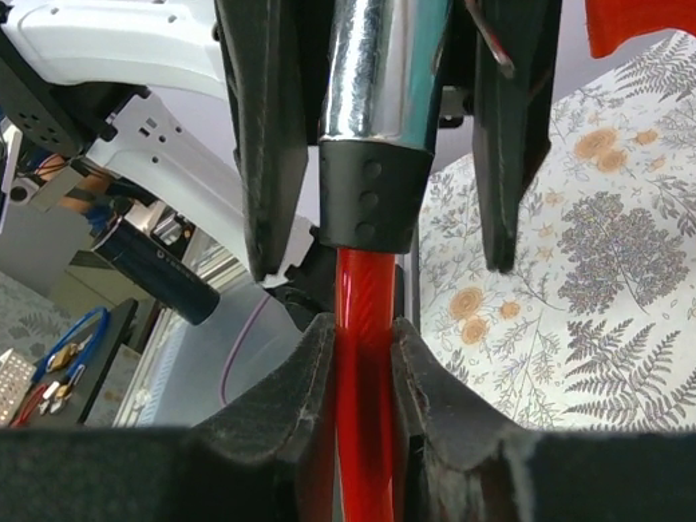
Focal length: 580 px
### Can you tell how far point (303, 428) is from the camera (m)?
0.078

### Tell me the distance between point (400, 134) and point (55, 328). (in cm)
253.4

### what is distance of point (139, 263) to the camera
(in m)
0.906

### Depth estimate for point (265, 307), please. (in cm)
85.3

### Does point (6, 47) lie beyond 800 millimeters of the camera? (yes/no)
no

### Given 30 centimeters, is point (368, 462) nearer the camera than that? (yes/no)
yes

